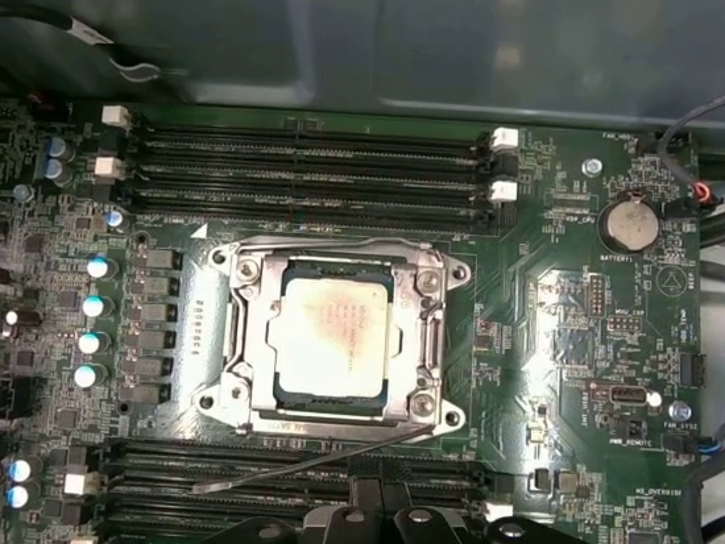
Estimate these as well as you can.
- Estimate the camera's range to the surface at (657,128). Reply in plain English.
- The surface at (657,128) is at a depth of 217 mm.
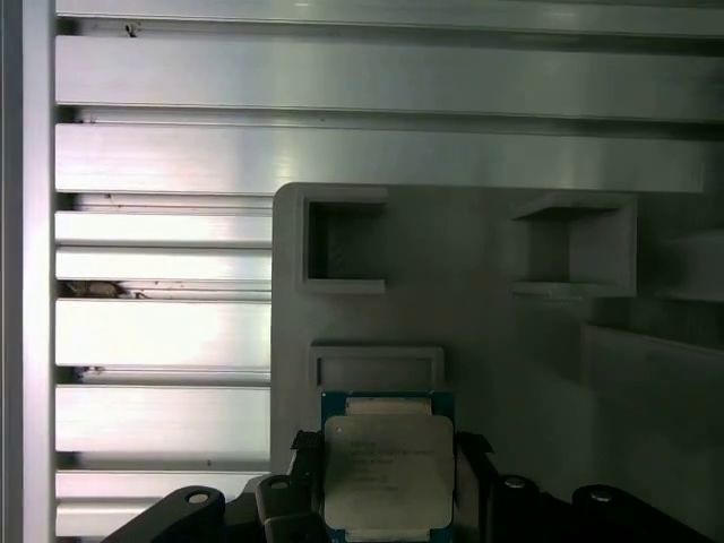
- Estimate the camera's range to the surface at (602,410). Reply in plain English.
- The surface at (602,410) is at a depth of 205 mm.
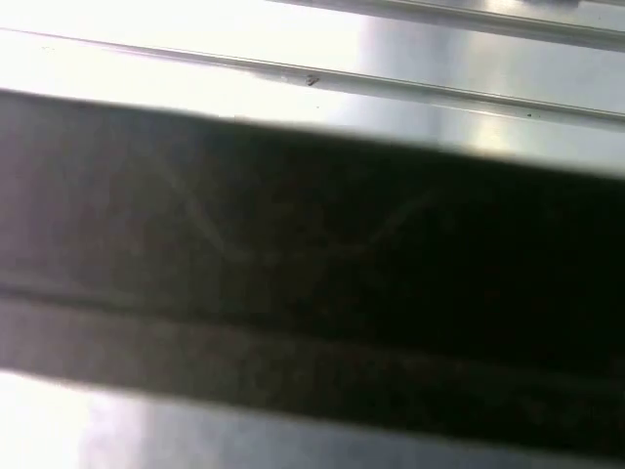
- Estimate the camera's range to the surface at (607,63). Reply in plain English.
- The surface at (607,63) is at a depth of 196 mm.
